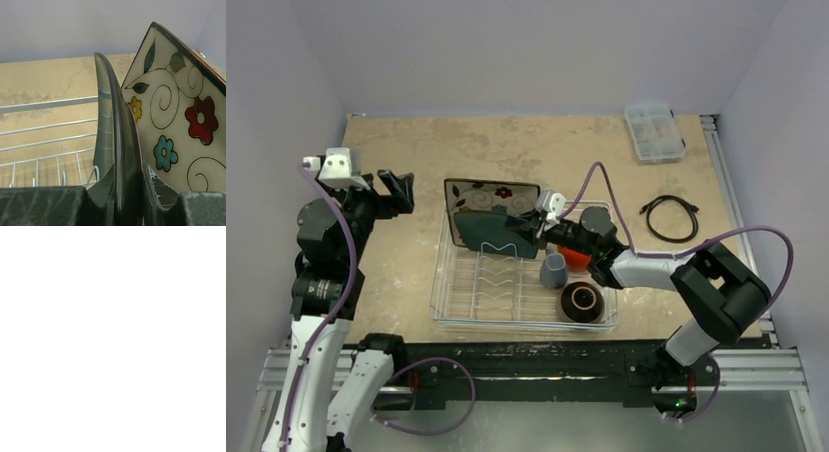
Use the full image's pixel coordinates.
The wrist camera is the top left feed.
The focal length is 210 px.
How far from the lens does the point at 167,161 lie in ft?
0.615

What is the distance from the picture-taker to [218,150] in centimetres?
13.5

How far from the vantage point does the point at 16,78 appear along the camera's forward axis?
0.533 meters

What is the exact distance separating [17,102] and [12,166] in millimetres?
169

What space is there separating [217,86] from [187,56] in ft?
0.144

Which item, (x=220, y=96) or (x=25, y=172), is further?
(x=25, y=172)

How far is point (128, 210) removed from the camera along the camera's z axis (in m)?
0.090

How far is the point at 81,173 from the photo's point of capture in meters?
0.336

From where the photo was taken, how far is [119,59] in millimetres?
643

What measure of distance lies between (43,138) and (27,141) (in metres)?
0.028

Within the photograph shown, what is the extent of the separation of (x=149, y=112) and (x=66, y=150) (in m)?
0.200

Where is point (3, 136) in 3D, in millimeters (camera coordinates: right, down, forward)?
(-197, 42, 390)

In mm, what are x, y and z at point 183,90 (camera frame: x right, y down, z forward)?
(62, -19, 174)

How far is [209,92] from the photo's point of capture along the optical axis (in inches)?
5.60

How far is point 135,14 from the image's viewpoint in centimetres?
62.5

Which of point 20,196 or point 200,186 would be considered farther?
point 200,186

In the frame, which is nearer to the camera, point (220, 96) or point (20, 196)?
point (20, 196)
